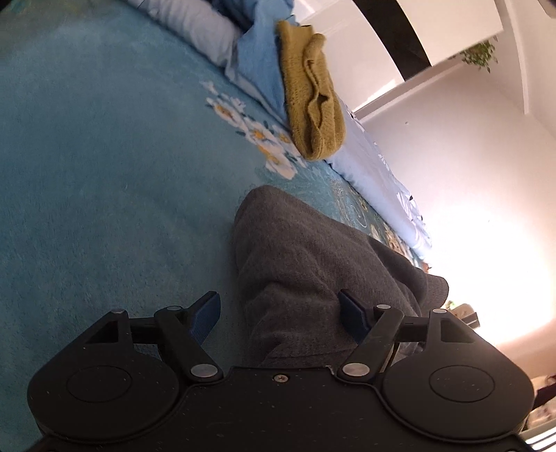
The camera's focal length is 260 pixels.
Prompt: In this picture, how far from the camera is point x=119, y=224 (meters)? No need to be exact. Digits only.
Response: 0.13

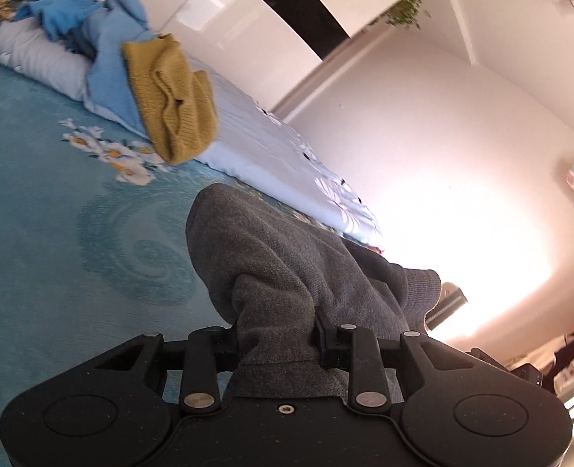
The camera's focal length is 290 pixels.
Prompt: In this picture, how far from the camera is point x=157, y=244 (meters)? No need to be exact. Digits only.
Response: 0.34

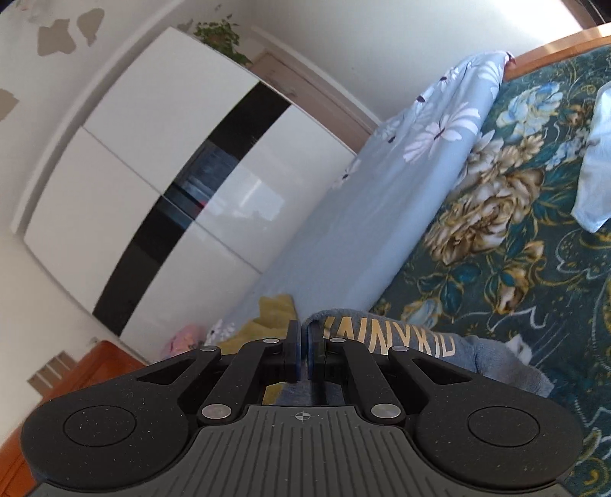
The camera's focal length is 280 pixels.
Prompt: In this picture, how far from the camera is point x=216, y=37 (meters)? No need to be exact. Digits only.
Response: 1.61

